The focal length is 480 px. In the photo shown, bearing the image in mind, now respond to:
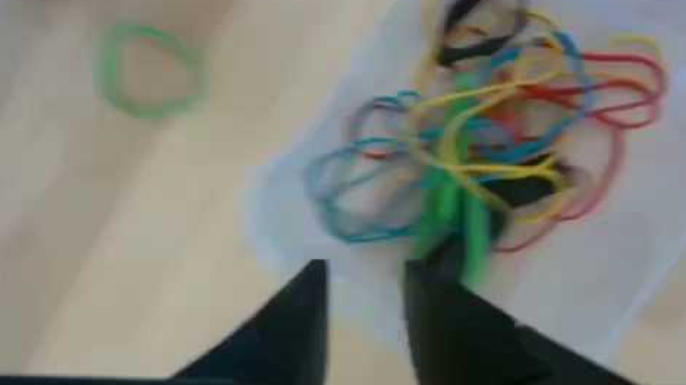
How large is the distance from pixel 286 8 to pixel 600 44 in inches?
6.36

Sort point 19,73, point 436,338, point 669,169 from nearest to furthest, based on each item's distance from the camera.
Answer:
point 436,338 → point 669,169 → point 19,73

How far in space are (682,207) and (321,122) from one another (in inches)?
7.23

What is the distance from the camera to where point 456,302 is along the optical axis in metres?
0.083

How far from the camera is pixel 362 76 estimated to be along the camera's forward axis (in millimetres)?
255

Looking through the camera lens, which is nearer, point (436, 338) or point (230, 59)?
point (436, 338)

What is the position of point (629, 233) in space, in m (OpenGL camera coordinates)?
(0.142, -0.021, -0.245)

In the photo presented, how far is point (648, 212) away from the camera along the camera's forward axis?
0.802ft

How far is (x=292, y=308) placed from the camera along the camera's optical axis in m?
0.078

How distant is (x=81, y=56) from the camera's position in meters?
0.266

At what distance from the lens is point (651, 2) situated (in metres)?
0.246

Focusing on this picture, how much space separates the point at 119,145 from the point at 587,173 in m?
0.249

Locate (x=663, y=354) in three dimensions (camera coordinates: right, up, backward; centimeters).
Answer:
(15.7, -8.0, -24.3)

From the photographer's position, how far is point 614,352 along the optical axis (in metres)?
0.244

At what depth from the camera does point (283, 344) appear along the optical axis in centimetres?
6.6

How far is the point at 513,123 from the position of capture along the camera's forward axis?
0.756 feet

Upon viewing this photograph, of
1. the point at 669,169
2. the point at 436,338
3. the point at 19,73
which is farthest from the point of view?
the point at 19,73

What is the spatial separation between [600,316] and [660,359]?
0.113ft

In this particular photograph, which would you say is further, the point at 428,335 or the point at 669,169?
the point at 669,169

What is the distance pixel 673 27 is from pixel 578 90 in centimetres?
6.4

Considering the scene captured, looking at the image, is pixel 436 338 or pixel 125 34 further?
pixel 125 34

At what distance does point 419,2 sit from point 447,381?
22.0 centimetres

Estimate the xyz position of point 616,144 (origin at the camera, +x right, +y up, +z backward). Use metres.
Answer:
(0.134, 0.024, -0.244)
